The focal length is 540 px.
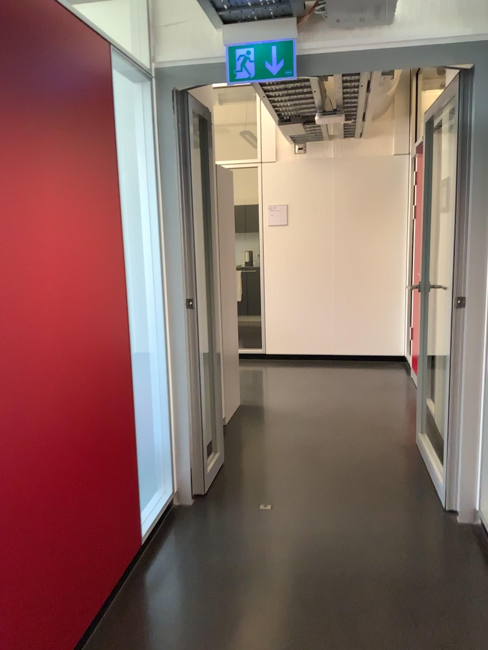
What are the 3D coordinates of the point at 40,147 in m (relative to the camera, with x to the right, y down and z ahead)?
(-0.60, -0.52, 1.60)

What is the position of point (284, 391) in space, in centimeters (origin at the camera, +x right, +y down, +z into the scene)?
(36, 61, 486)

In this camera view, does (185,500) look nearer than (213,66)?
No

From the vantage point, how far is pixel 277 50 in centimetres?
238

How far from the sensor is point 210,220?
3275 millimetres

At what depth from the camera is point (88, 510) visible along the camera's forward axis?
1.91m

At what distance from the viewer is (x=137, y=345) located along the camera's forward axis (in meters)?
2.60

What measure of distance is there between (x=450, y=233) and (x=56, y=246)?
1.75m

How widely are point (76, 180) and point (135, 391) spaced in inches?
38.2

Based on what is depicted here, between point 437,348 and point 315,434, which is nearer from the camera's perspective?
point 437,348

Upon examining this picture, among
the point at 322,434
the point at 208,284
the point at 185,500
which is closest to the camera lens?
the point at 185,500

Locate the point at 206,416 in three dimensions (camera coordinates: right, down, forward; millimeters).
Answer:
(-228, 543, 3150)

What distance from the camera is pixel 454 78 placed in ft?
8.07

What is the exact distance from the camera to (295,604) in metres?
2.07

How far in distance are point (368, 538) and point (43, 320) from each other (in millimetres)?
1775

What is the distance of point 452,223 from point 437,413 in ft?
3.11

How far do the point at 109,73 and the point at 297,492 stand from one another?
223cm

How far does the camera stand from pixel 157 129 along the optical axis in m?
2.60

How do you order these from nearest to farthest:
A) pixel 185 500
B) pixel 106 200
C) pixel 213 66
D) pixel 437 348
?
pixel 106 200 → pixel 213 66 → pixel 437 348 → pixel 185 500

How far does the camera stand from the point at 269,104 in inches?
150

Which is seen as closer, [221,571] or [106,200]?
[106,200]

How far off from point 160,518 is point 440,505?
1.41 meters

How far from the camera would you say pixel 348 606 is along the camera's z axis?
6.75 feet
